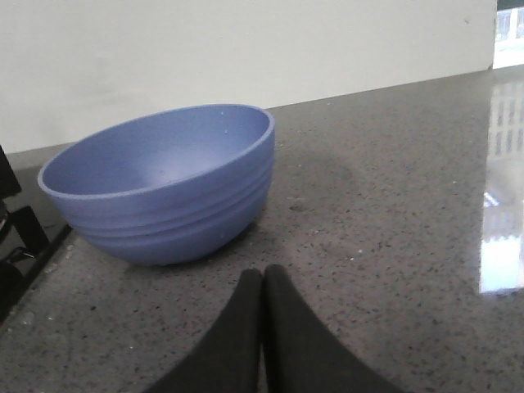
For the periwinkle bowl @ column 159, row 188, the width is 118 millimeters.
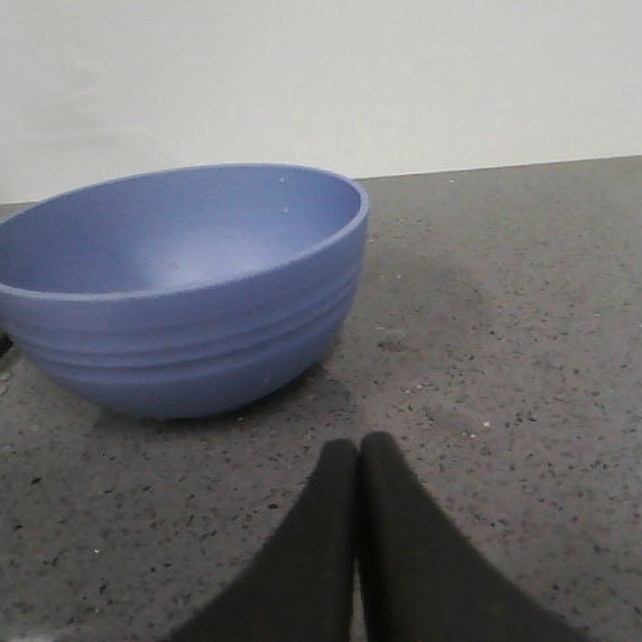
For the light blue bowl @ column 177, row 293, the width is 120 millimeters.
